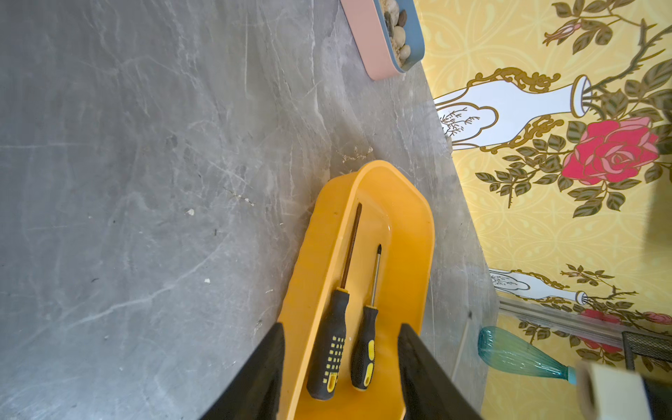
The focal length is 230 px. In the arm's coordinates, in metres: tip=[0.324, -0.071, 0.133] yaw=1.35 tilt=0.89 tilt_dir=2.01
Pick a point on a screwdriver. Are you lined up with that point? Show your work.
Screwdriver: pixel (330, 340)
Spot straight below the gripper: (226, 274)
Gap right in the picture: about 0.095 m
Gap up in the picture: about -0.076 m
Picture right, in the arm's axes = (cos(yaw), sin(yaw)) = (cos(1.35), sin(1.35)) = (0.219, 0.976)
Picture up, in the arm's axes = (-sin(yaw), cos(yaw)) = (-0.976, 0.219)
Move = gap right * picture right + gap up * picture up = 0.095 * (0.219, 0.976) + (-0.076) * (-0.976, 0.219) = (0.095, 0.076) m
New position = tip + move = (0.324, -0.071) + (0.095, 0.076) = (0.419, 0.005) m
Length of the move = sqrt(0.095^2 + 0.076^2) = 0.122 m
Lined up (within 0.02 m)? 0.122 >= 0.02, so no
